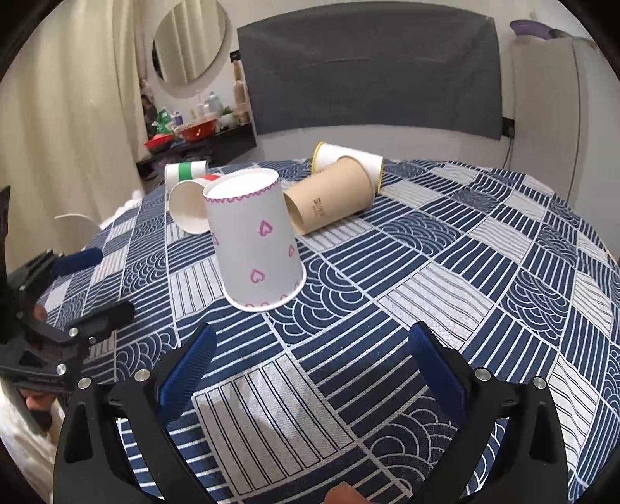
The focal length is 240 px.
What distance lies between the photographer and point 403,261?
8.03 inches

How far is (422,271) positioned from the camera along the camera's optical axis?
191mm

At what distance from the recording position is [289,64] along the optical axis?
791 millimetres

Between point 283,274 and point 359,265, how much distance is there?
7.2cm

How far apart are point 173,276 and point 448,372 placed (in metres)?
0.26

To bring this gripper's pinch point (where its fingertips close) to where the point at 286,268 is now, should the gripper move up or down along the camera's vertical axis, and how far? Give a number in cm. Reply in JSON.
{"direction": "up", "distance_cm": 2.9}

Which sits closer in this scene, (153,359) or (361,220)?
(153,359)

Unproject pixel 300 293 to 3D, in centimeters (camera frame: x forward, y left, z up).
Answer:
(19.0, 0.6, -2.8)

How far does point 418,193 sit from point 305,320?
0.26 meters

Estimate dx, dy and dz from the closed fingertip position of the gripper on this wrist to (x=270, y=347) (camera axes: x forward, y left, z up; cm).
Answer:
(2.3, 2.7, -2.5)

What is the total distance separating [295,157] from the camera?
3.576 ft

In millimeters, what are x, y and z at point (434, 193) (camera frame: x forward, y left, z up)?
(309, -186, 95)

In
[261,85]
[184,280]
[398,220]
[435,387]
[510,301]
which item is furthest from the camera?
[261,85]

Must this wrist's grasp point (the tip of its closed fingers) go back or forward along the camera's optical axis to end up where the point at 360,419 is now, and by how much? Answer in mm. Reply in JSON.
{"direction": "back", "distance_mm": 23}

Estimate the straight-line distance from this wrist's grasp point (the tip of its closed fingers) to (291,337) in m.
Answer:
0.04

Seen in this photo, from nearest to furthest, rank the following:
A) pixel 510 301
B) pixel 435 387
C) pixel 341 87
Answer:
pixel 435 387 → pixel 510 301 → pixel 341 87

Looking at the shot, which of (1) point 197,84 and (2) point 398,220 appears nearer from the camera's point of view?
(2) point 398,220

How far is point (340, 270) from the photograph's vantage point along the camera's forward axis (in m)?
0.21

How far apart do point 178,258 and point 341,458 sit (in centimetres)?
26.1

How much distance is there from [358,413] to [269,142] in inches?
46.79

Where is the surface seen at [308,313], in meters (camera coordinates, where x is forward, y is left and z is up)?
(0.173, 0.000, -0.041)

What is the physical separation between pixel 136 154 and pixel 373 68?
51.06 inches

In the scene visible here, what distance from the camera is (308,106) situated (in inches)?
35.56

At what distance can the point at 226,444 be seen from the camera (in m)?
0.10

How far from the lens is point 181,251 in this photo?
268 mm

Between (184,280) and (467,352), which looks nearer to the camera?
(467,352)

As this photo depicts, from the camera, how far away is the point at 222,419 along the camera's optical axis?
11.2 centimetres
